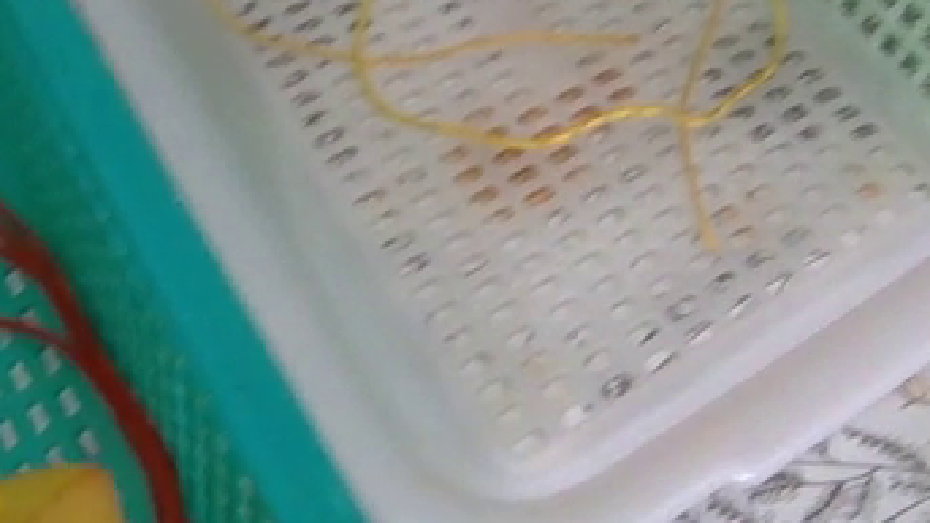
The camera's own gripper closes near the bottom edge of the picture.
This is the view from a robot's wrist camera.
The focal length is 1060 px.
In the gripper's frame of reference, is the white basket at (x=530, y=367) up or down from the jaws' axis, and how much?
down 5.2 in
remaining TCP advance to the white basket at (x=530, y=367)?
roughly 7.3 in
